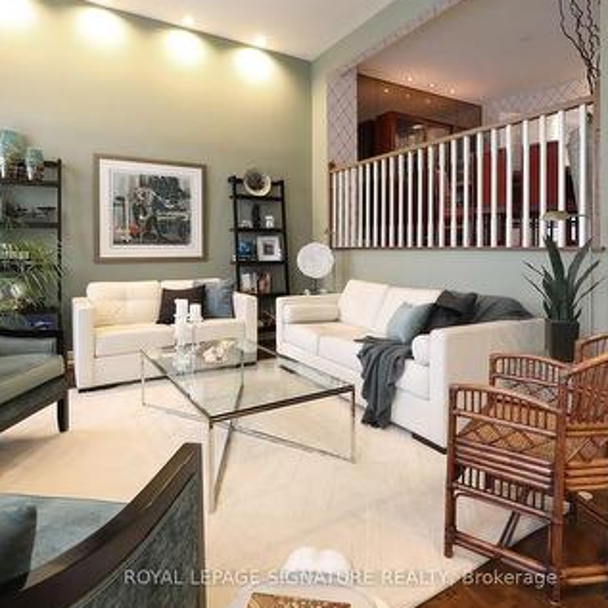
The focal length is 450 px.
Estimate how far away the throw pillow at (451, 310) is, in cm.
310.4
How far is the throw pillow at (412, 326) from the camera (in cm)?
308.8
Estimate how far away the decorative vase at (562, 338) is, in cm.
251.6
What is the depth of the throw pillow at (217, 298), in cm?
440.2
